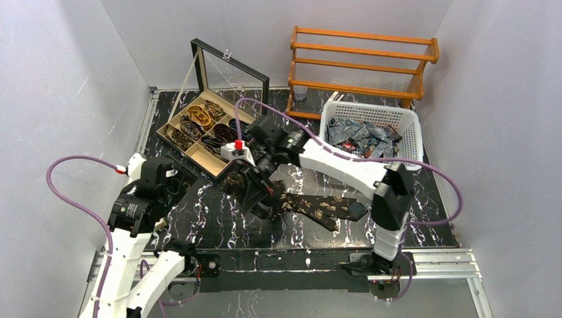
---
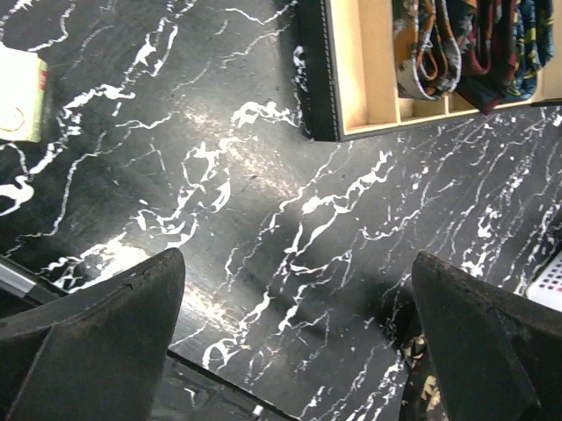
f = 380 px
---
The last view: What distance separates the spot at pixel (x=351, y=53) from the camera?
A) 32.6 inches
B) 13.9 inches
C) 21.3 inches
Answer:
B
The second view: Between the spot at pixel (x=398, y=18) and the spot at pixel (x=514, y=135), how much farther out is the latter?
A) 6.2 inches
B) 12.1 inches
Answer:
A
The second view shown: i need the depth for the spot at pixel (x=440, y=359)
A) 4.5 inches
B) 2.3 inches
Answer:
A
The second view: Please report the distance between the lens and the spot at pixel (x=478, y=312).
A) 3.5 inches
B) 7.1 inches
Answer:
A
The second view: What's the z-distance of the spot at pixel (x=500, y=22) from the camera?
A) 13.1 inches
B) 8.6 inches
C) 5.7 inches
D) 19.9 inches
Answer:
A
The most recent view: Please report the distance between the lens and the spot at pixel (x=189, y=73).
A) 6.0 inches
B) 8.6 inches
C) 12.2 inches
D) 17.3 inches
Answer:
C
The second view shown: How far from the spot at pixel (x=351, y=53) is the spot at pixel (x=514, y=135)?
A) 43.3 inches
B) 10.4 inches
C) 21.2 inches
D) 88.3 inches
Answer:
B
